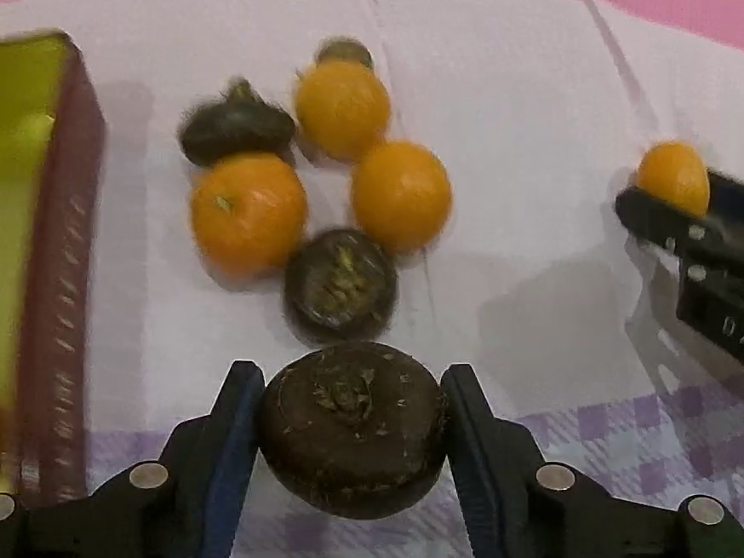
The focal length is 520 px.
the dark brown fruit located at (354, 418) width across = 1.5 in
